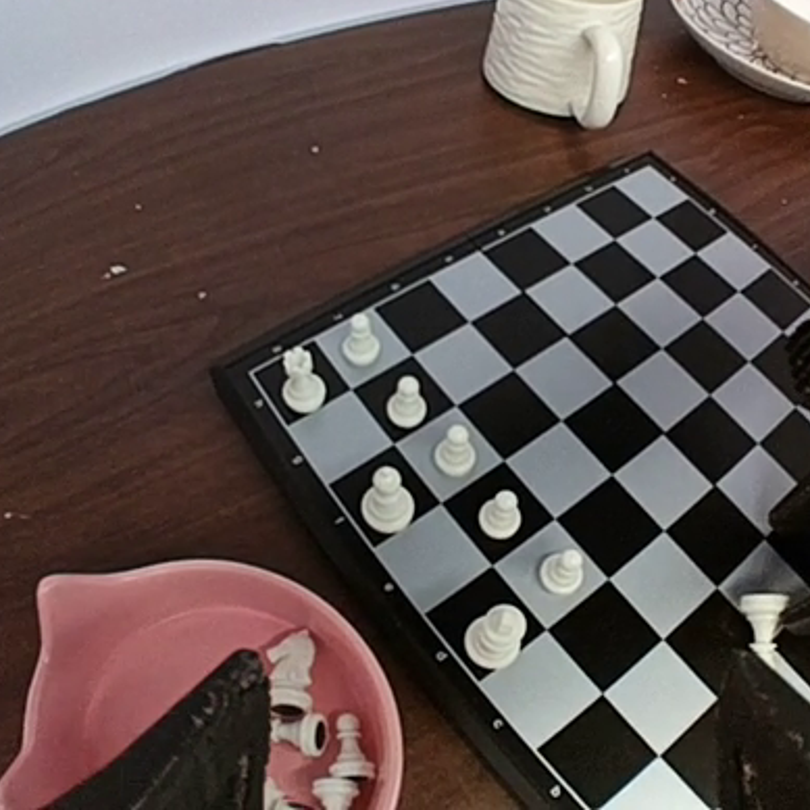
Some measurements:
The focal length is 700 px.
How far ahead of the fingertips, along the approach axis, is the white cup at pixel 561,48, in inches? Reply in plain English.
The forward distance from the fingertips along the approach axis to the white cup at pixel 561,48 is 14.7 in.
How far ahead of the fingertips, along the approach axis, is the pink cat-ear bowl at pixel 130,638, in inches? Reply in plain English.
The forward distance from the fingertips along the approach axis to the pink cat-ear bowl at pixel 130,638 is 3.5 in.
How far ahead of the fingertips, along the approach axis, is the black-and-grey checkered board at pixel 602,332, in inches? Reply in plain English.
The forward distance from the fingertips along the approach axis to the black-and-grey checkered board at pixel 602,332 is 9.1 in.
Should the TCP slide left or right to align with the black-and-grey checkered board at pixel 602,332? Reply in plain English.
Horizontally, the black-and-grey checkered board at pixel 602,332 is offset from the gripper to the right.
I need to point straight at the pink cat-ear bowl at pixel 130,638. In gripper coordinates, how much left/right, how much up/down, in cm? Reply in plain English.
To line the gripper up with the pink cat-ear bowl at pixel 130,638 in its own frame, it should move 13.5 cm left and 10.7 cm down.
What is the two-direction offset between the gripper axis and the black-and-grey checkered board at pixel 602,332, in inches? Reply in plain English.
The alignment correction needed for the black-and-grey checkered board at pixel 602,332 in the gripper's own frame is 1.9 in right and 1.9 in down.
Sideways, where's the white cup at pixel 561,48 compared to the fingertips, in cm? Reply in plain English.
The sideways correction needed to align the end effector with the white cup at pixel 561,48 is 3.8 cm right.
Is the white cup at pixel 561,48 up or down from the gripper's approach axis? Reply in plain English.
To aim directly at the white cup at pixel 561,48, the end effector must shift, in its own frame, up.
